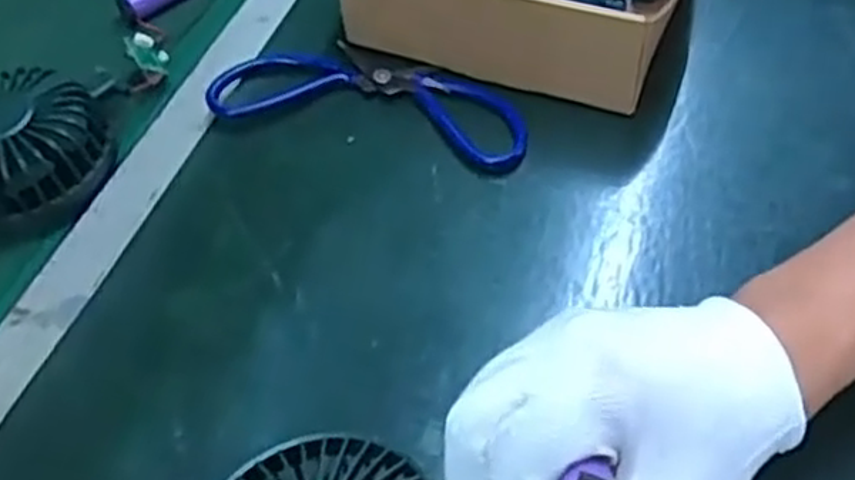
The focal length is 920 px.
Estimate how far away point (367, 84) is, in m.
0.492
